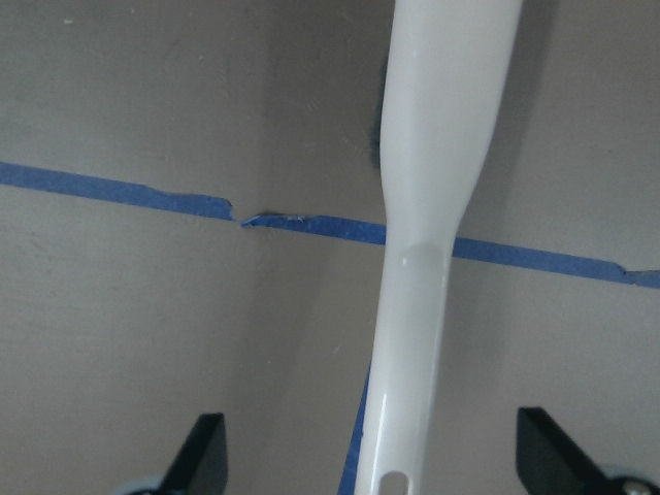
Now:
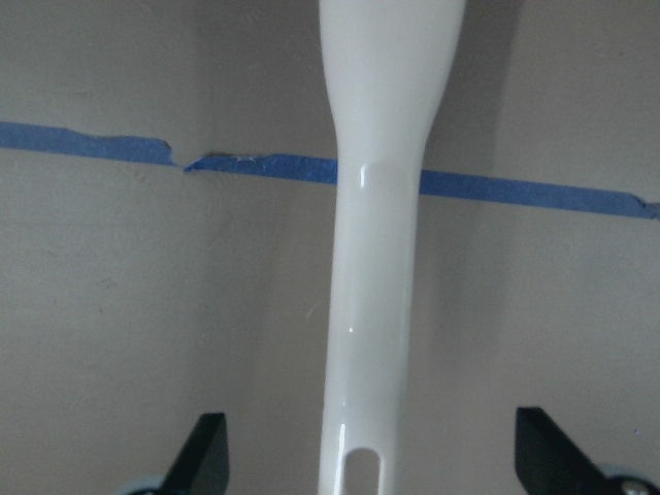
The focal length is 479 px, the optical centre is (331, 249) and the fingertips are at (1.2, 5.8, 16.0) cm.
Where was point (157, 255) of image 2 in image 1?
[209, 294]
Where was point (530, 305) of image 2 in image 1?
[526, 352]
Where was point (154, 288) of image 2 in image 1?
[202, 322]
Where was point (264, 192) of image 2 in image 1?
[307, 246]
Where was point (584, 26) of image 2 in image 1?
[582, 127]
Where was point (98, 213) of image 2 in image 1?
[162, 257]
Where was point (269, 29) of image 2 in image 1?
[325, 116]
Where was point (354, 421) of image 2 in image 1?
[389, 450]
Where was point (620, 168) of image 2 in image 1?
[606, 242]
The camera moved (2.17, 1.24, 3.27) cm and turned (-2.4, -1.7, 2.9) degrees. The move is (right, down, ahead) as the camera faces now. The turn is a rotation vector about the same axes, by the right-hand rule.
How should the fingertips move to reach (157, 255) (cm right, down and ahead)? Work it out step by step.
Match in image 1: (209, 294)
Lens distortion: small
With the camera's turn undone = (209, 294) rotated by (2.4, 1.7, -2.9) degrees = (226, 279)
Shift in x = 226 - 157 = 69 px
Pixels from centre = 226 - 331 = -105 px
Depth = (focal length * move right - pixels from centre * move ahead) / shift = (479 * 2.17 - (-105) * 3.27) / 69 = (1039.43 - (-343.35)) / 69 = 1382.78 / 69 = 20.0 cm
Right of the camera = (x - centre x) * depth / focal length = (157 - 331) * 20.0 / 479 = -7.3 cm
Down from the camera = (y - centre y) * depth / focal length = (255 - 249) * 20.0 / 479 = 0.3 cm
Offset = (right, down, depth) - fingertips = (-7.3, 0.3, 20.0) - (1.2, 5.8, 16.0) = (-8.5, -5.5, 4.0) cm
Between the fingers? no
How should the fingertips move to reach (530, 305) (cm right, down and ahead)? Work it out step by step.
Match in image 1: (526, 352)
Lens distortion: small
With the camera's turn undone = (526, 352) rotated by (2.4, 1.7, -2.9) degrees = (546, 322)
Shift in y = 322 - 305 = 17 px
Pixels from centre = 322 - 249 = 73 px
Depth = (focal length * move down - pixels from centre * move ahead) / shift = (479 * 1.24 - 73 * 3.27) / 17 = (593.96 - 238.71) / 17 = 355.25 / 17 = 20.9 cm
Right of the camera = (x - centre x) * depth / focal length = (530 - 331) * 20.9 / 479 = 8.7 cm
Down from the camera = (y - centre y) * depth / focal length = (305 - 249) * 20.9 / 479 = 2.4 cm
Offset = (right, down, depth) - fingertips = (8.7, 2.4, 20.9) - (1.2, 5.8, 16.0) = (7.5, -3.4, 4.9) cm
Between the fingers? no
